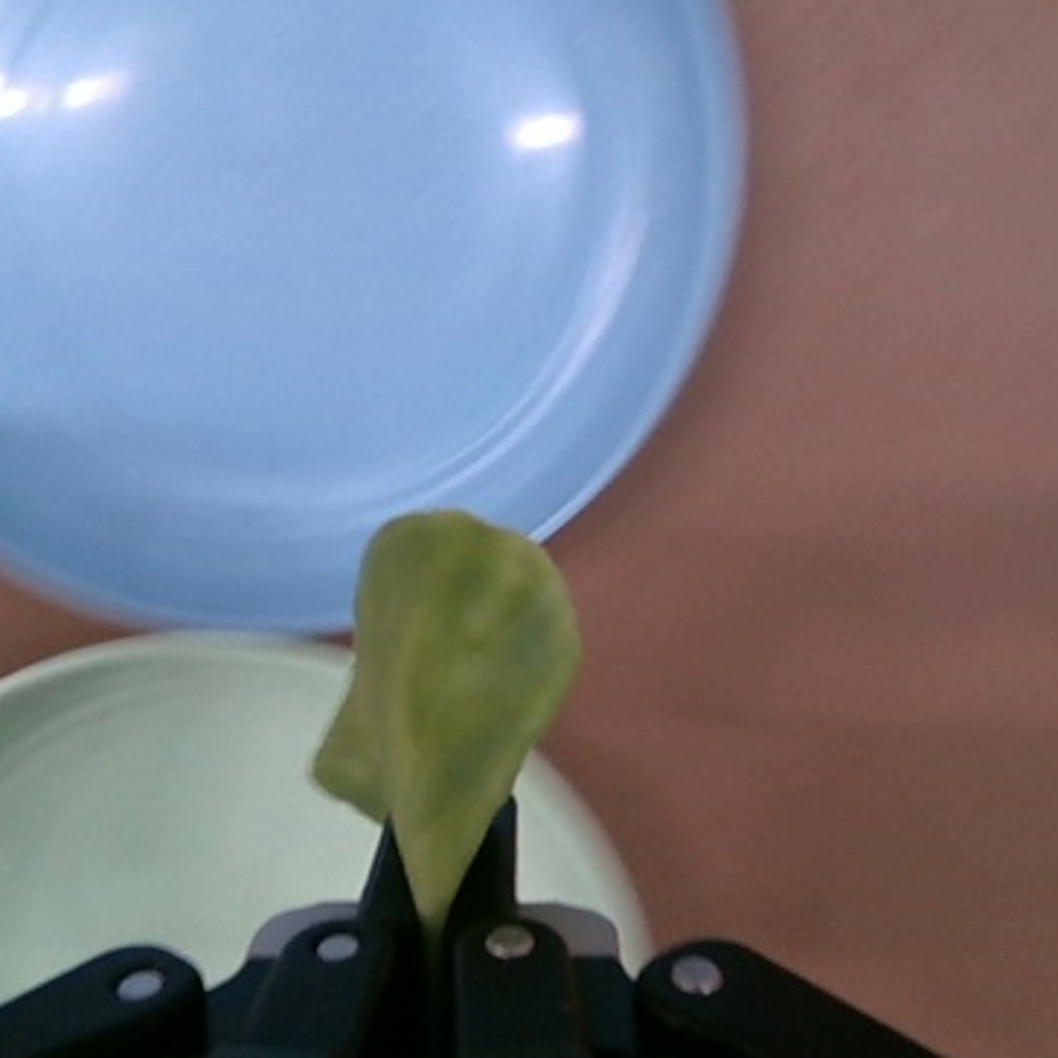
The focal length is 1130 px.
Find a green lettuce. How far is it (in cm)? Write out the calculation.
Position in the image: (440, 678)
Edges: (354, 675), (525, 761)
Apparent span = √((525 - 354)² + (761 - 675)²) = 191 px
Physical span ≈ 2.5 cm
Depth = focal length · physical span / apparent span = 1130 · 2.5 / 191 = 14.8 cm
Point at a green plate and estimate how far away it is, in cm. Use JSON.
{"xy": [30, 873], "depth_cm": 26.4}
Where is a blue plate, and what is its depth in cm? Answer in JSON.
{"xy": [233, 172], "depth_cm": 24.5}
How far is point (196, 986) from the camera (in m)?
0.113
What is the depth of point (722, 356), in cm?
26.3
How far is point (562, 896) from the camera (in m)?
0.253
